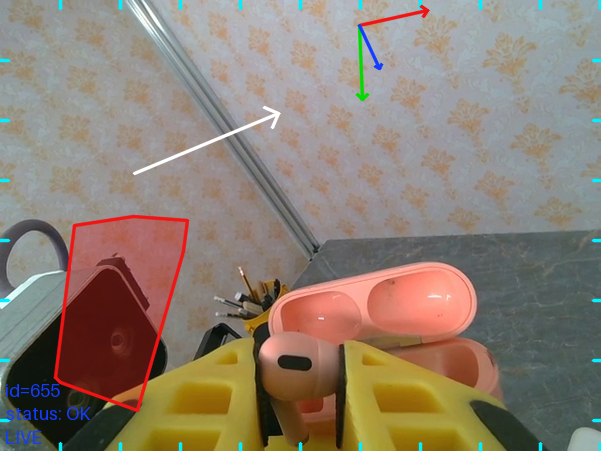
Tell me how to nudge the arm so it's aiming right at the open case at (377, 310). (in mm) right: 21 mm and up: 1 mm
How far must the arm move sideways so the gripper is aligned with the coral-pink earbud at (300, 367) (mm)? left: 1 mm
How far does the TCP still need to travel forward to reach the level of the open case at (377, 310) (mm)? ~19 mm
